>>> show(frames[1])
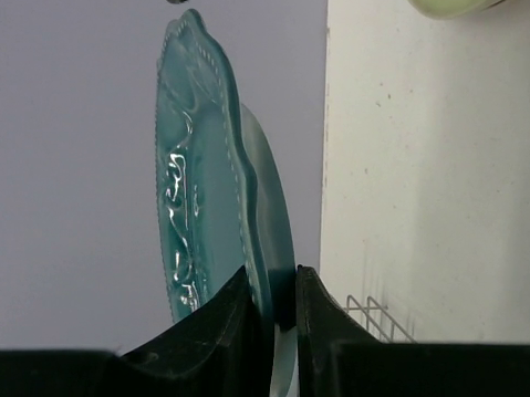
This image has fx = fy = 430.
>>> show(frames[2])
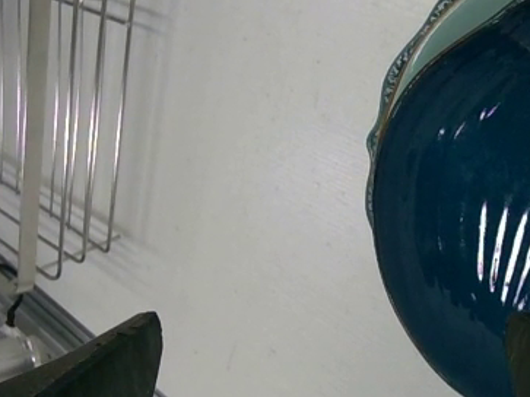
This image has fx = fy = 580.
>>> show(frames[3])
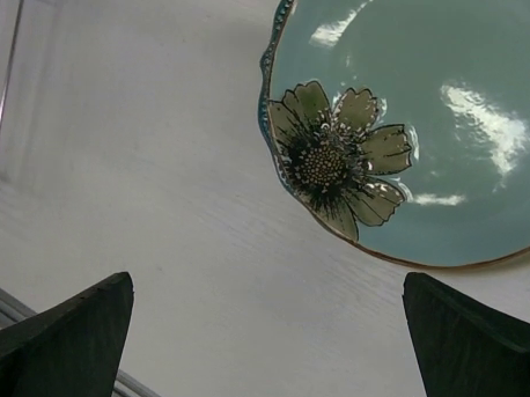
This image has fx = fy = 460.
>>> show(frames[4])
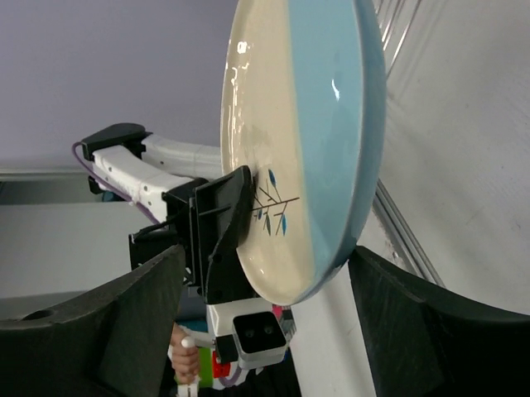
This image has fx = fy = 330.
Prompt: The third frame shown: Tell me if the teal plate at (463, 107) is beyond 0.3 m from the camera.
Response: no

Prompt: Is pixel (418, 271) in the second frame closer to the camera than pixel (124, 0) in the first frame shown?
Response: yes

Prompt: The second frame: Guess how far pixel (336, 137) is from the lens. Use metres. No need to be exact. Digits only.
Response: 0.38

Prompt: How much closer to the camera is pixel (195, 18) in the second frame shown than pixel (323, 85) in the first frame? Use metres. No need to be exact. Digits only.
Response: 0.24

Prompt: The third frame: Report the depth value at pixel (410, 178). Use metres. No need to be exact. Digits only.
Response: 0.26

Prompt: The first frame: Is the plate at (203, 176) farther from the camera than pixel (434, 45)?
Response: no

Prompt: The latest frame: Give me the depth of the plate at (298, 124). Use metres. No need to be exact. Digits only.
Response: 0.17

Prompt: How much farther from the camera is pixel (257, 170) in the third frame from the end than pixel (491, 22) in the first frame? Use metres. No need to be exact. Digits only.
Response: 0.09

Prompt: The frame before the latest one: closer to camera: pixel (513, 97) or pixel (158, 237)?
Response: pixel (513, 97)

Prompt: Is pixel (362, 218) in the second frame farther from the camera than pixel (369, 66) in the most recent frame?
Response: yes

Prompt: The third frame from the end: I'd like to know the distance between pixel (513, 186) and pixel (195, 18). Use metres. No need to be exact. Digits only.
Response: 0.29

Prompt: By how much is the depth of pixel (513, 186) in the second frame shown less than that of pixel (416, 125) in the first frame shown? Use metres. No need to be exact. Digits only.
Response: 0.21

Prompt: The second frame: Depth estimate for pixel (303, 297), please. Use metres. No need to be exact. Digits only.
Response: 0.41

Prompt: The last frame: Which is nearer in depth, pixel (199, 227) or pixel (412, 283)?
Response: pixel (412, 283)

